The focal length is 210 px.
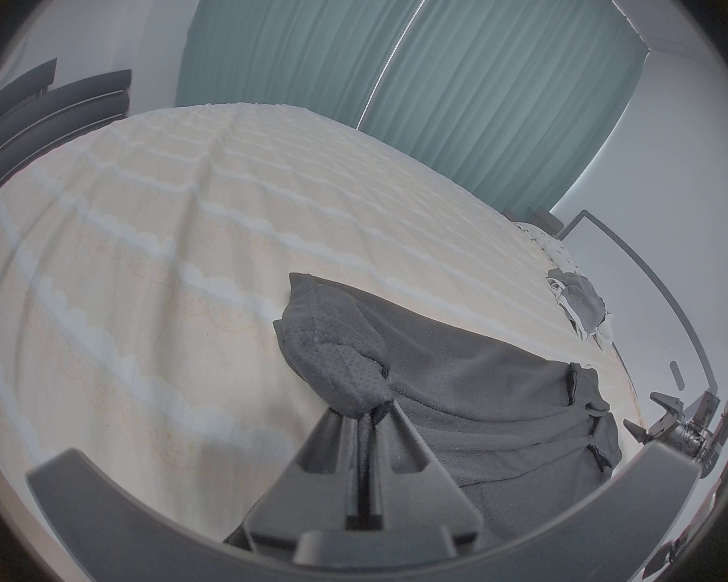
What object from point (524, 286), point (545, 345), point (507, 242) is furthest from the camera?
point (507, 242)

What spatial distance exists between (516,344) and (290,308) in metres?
0.281

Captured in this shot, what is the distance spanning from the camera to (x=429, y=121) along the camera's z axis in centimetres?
112.1

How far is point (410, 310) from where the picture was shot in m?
0.190

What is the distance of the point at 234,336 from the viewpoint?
0.108 metres

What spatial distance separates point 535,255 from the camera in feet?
2.602

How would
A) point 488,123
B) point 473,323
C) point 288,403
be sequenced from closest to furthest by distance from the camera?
point 288,403, point 473,323, point 488,123

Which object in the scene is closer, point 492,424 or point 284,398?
point 284,398

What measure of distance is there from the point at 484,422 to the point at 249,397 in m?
0.168

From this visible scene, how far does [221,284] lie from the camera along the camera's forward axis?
0.402 ft

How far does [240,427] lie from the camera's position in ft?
0.269

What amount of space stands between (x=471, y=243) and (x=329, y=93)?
144.4cm

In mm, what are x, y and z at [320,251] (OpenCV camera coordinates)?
(-39, -36, 186)

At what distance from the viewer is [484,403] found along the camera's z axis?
0.484ft

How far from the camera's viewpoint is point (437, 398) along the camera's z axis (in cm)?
13.4

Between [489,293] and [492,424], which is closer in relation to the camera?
[492,424]

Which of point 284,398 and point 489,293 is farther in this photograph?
point 489,293

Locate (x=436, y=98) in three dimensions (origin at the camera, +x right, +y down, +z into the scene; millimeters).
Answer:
(476, -1245, 1000)

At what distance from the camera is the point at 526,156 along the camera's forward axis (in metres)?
1.139

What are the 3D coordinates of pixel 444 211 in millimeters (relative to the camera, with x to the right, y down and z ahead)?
(196, -193, 473)

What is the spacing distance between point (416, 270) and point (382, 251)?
46 millimetres

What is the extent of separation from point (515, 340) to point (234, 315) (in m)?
0.315

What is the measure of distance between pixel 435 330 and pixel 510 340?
0.144m
